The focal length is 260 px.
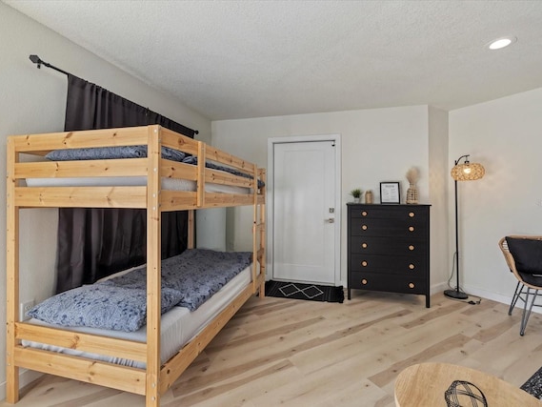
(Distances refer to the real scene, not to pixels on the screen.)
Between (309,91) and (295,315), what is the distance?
2.37 metres

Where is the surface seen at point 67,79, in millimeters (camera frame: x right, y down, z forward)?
(-1502, -910, 1917)

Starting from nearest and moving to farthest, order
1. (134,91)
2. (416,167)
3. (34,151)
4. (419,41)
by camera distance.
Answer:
(34,151)
(419,41)
(134,91)
(416,167)

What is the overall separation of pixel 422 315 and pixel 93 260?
3116 millimetres

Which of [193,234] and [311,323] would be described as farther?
[193,234]

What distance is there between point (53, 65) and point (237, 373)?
98.1 inches

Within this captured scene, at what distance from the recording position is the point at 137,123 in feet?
8.10

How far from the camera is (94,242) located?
2053 millimetres

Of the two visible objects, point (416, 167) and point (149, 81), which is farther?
point (416, 167)

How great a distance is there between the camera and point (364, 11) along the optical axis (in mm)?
1616

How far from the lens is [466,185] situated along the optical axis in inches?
132

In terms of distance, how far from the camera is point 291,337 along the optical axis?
7.46 ft

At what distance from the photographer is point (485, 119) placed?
3171 millimetres

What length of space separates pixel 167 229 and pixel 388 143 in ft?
9.50

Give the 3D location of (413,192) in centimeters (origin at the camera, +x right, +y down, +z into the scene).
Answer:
(169, -13, 314)

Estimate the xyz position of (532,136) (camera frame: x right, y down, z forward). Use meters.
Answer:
(2.76, -0.70, 2.82)

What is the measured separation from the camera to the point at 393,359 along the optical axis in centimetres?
197

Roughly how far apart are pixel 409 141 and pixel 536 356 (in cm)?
235

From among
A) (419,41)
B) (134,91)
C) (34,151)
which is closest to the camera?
(34,151)

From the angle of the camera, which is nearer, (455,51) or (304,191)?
(455,51)

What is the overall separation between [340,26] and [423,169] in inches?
88.1

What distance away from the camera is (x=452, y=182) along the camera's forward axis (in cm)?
345

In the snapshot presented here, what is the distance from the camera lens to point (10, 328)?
149cm
